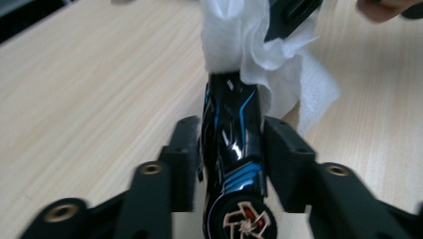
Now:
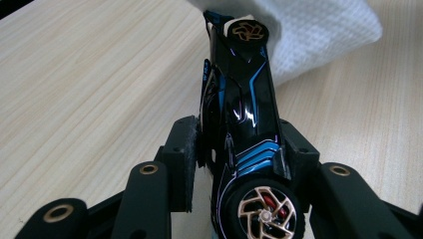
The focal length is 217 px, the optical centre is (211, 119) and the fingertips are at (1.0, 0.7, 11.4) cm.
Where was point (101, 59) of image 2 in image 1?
[116, 69]
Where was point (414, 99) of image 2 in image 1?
[395, 109]
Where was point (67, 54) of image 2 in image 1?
[85, 64]
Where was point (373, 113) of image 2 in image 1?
[359, 121]
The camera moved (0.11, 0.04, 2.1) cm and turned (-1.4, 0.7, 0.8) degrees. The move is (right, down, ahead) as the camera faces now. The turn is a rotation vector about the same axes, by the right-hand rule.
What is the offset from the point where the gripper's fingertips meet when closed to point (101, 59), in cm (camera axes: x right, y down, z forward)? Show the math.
Same point in image 1: (116, 69)
Lens distortion: small
Corrected for the turn = (116, 69) rotated by (1.4, -0.7, -0.8) degrees = (112, 64)
Disparity in x = 112 - 101 = 11 px
Pixels from centre = 112 - 211 = -99 px
Depth = (focal length × move right - pixels from centre × move ahead) / disparity = (217 × 0.11 - (-99) × 2.1) / 11 = (23.87 - (-207.9)) / 11 = 231.77 / 11 = 21.1 cm
Right of the camera = (x - centre x) × depth / focal length = (101 - 211) × 21.1 / 217 = -10.7 cm
Down from the camera = (y - centre y) × depth / focal length = (59 - 119) × 21.1 / 217 = -5.8 cm
Offset = (right, down, depth) - fingertips = (-10.7, -5.8, 21.1) - (1.0, 0.7, 11.4) = (-11.7, -6.5, 9.7) cm
Would closing now pinch that exact spot? no
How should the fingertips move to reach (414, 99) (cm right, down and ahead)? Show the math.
Same point in image 1: (395, 109)
Lens distortion: small
Corrected for the turn = (395, 109) rotated by (1.4, -0.7, -0.8) degrees = (391, 101)
Disparity in x = 391 - 414 = -23 px
Pixels from centre = 391 - 211 = 180 px
Depth = (focal length × move right - pixels from centre × move ahead) / disparity = (217 × 0.11 - 180 × 2.1) / (-23) = (23.87 - 378) / (-23) = -354.13 / (-23) = 15.4 cm
Right of the camera = (x - centre x) × depth / focal length = (414 - 211) × 15.4 / 217 = 14.4 cm
Down from the camera = (y - centre y) × depth / focal length = (99 - 119) × 15.4 / 217 = -1.4 cm
Offset = (right, down, depth) - fingertips = (14.4, -1.4, 15.4) - (1.0, 0.7, 11.4) = (13.4, -2.1, 4.0) cm
Would closing now pinch that exact spot? no
